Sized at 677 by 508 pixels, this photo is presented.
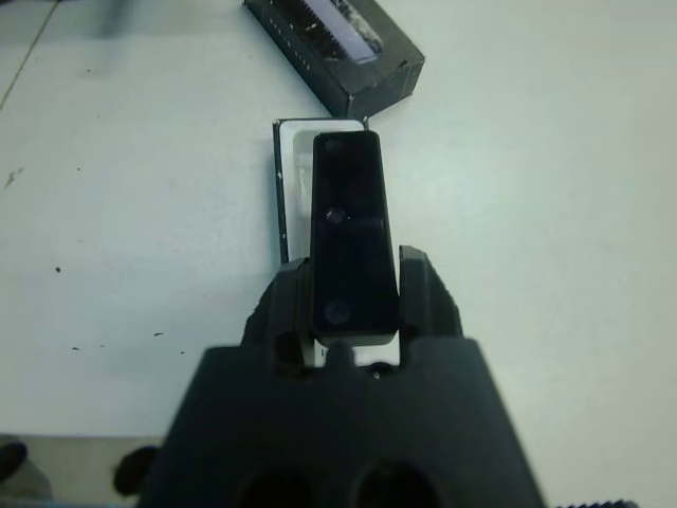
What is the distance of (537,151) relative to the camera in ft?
0.644

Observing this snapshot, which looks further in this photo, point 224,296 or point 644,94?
point 644,94

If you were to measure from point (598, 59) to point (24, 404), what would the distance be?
399 mm

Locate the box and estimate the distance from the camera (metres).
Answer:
(287, 191), 0.148 metres

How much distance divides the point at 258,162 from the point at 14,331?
5.56 inches

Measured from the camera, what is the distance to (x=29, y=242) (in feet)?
0.494

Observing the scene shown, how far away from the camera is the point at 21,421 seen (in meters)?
0.132

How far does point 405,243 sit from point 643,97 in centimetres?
21.7

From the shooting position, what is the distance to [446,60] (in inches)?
8.12

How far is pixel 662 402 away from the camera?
0.166 metres

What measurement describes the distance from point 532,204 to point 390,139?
0.305 feet

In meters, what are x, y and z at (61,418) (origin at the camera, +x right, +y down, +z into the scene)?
(-0.126, 0.065, 0.134)

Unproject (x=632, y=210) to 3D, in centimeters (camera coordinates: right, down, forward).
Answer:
(17.7, -3.9, 19.4)

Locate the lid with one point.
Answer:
(341, 48)

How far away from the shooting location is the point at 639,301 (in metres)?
0.180

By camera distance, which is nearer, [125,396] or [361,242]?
[361,242]

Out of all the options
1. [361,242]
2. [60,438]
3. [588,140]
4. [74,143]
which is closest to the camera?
[361,242]

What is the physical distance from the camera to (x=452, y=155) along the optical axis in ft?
0.622

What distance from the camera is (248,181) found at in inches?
6.70
